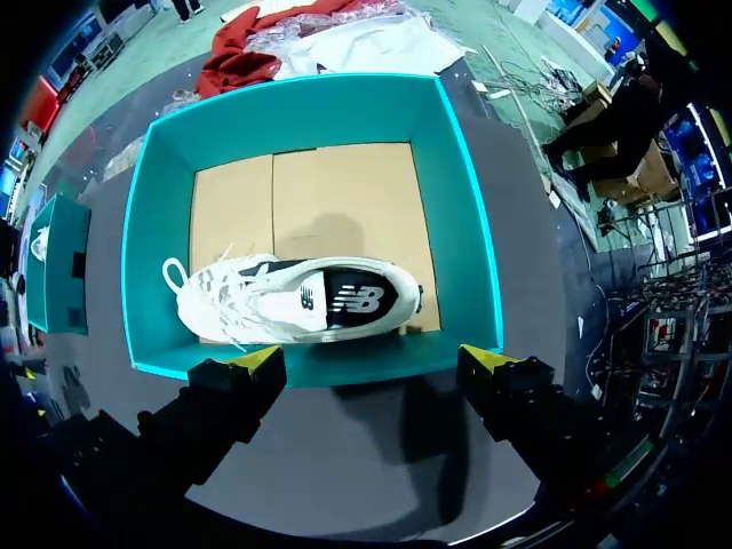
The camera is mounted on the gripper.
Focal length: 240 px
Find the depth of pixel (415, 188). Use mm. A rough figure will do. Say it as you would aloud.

Three hundred thirty-four millimetres

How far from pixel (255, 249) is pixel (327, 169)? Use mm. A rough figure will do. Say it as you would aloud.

One hundred fifty millimetres

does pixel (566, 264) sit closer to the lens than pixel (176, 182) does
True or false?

False

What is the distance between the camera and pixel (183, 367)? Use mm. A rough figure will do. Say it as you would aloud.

One hundred sixty-one millimetres

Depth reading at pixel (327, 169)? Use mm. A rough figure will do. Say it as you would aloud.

Three hundred twenty-four millimetres

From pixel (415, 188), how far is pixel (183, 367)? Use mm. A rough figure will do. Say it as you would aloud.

Three hundred sixty millimetres

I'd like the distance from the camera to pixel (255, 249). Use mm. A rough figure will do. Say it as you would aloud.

Three hundred millimetres

